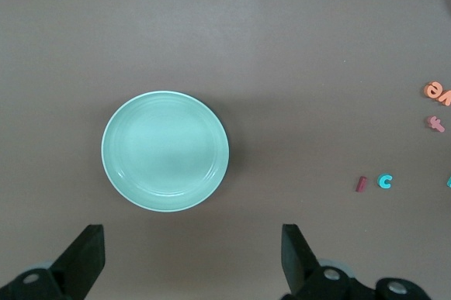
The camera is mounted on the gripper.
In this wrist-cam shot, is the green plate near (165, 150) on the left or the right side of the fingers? For the green plate near (165, 150), it's left.
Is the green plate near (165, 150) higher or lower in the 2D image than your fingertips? In the 2D image, the green plate near (165, 150) appears higher than the fingertips.
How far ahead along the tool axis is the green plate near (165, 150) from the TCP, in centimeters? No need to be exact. That'd be 32 centimeters.
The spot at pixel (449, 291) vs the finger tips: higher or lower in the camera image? In the camera image, the spot at pixel (449, 291) appears lower than the finger tips.
